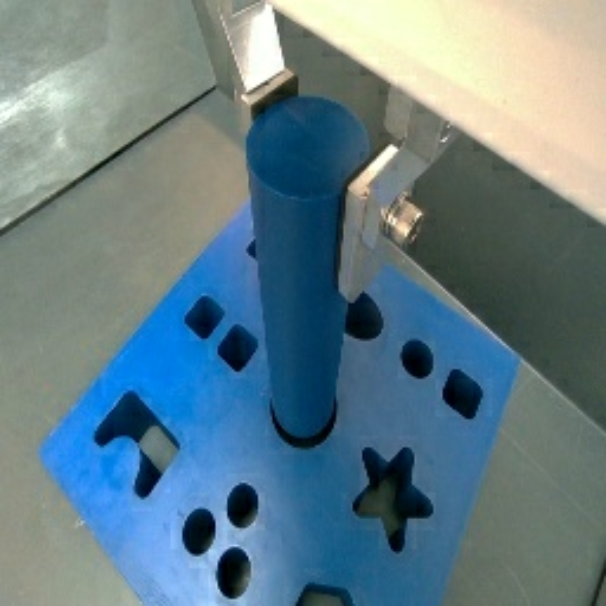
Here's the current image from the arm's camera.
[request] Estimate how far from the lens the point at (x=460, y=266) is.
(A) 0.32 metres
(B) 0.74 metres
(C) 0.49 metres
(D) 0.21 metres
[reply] (A)
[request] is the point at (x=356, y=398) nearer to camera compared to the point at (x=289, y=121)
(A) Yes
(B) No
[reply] (B)
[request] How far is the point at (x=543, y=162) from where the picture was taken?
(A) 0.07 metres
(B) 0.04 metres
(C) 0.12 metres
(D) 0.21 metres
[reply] (A)
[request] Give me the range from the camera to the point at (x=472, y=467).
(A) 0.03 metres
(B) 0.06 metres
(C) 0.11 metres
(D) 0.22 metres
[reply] (D)
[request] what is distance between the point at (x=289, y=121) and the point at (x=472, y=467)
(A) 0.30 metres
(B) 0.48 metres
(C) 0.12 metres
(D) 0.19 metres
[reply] (D)
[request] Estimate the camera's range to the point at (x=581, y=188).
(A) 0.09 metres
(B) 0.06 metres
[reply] (B)
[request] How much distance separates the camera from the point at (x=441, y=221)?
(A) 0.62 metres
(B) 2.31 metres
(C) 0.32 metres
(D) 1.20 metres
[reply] (C)
